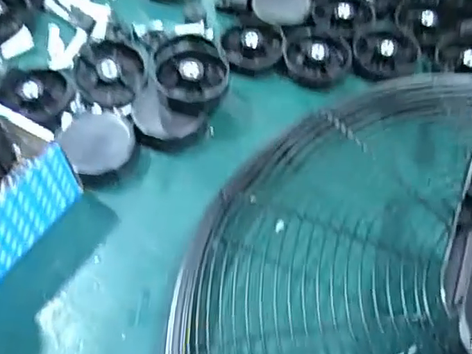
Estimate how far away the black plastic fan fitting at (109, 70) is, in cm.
49.0
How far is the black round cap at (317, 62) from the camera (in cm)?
53.1
